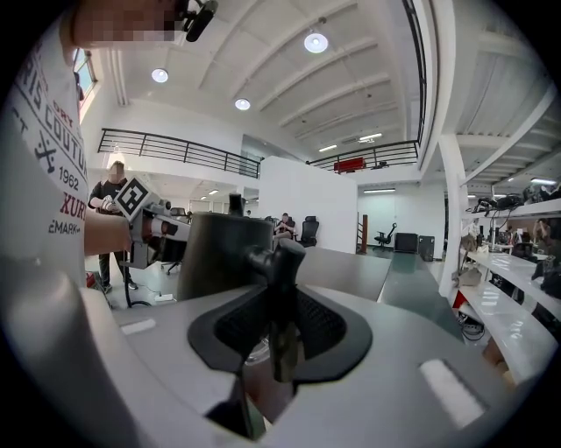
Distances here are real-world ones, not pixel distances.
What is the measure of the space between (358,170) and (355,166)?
184mm

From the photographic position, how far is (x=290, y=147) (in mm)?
6542

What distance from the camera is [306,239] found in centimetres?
325.6

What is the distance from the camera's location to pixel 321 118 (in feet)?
16.845

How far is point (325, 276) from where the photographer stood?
0.615m

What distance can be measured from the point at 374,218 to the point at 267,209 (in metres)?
3.934

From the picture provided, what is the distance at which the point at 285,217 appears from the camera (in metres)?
3.662

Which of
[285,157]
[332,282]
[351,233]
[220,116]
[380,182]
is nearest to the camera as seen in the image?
[332,282]

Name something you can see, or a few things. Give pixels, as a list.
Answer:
- stubby knob [276,263]

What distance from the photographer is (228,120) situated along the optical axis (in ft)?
14.242

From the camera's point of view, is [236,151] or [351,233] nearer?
[351,233]

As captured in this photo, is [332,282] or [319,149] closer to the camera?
[332,282]

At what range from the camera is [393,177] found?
309.0 centimetres

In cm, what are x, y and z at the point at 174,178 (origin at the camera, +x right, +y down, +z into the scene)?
(-358.6, -141.4, 358.1)

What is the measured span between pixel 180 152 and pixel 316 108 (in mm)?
5554

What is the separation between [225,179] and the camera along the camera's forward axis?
168.86 inches

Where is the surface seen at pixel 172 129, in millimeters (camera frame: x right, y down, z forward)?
(-3719, -3082, 3144)

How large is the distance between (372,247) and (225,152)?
6.471m
